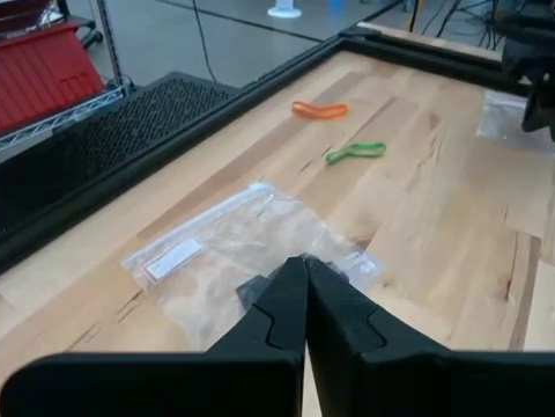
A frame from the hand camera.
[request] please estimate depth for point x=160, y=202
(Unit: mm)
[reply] 367 millimetres
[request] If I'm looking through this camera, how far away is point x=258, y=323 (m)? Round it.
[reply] 0.07 metres
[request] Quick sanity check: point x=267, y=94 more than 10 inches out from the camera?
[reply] yep
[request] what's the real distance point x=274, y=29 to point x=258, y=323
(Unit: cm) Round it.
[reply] 321 centimetres
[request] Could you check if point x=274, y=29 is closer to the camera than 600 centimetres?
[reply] yep
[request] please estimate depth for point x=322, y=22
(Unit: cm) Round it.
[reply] 322 centimetres
